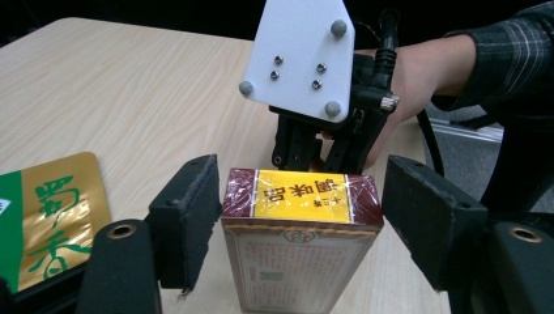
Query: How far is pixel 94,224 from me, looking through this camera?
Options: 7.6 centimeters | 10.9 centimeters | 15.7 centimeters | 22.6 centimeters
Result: 22.6 centimeters
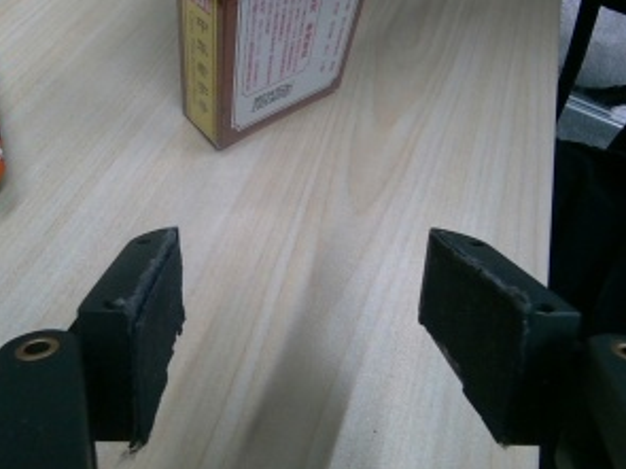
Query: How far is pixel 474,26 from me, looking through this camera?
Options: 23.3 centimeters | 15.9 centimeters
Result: 23.3 centimeters
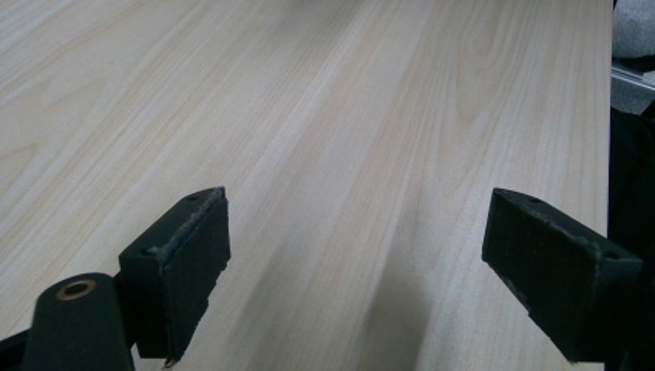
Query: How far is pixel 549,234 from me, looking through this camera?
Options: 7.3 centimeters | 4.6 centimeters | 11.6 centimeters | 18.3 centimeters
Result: 7.3 centimeters
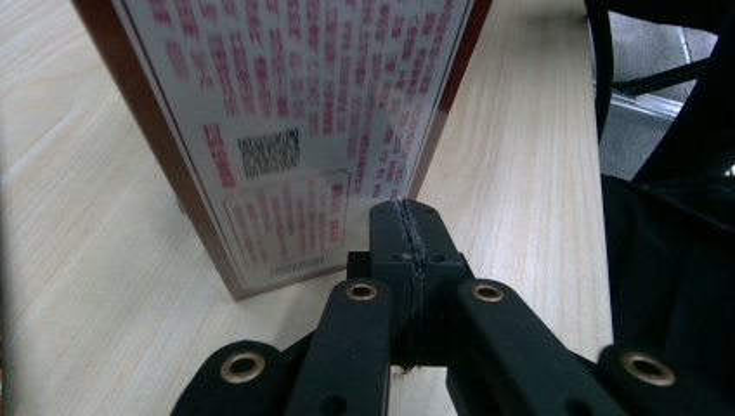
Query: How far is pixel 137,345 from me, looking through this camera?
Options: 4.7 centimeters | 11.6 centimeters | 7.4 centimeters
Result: 11.6 centimeters
